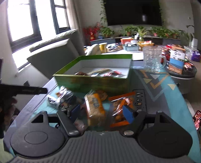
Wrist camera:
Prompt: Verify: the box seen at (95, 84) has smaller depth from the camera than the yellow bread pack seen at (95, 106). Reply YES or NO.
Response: NO.

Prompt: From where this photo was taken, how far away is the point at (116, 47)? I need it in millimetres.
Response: 1099 millimetres.

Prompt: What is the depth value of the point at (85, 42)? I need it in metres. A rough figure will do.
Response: 2.48 metres.

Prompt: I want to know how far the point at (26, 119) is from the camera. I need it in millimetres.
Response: 228 millimetres.

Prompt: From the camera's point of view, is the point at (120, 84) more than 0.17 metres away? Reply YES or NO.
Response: YES.

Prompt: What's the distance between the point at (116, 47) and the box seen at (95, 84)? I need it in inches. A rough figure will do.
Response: 38 inches.

